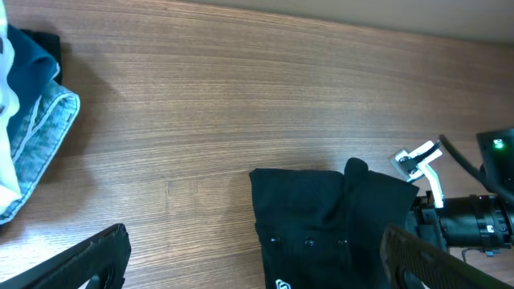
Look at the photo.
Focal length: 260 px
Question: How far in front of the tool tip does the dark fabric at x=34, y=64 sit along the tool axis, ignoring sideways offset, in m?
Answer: 0.184 metres

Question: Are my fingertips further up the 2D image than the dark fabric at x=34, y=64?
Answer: No

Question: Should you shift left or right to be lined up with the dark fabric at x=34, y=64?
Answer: Left

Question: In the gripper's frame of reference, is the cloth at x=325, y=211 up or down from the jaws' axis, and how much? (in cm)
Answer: Down: 13.7 centimetres

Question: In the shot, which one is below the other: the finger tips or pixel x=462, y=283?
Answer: Pixel x=462, y=283

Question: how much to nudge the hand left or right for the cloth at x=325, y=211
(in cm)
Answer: Right: 8.2 centimetres

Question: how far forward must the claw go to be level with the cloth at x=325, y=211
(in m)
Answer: 0.175 metres

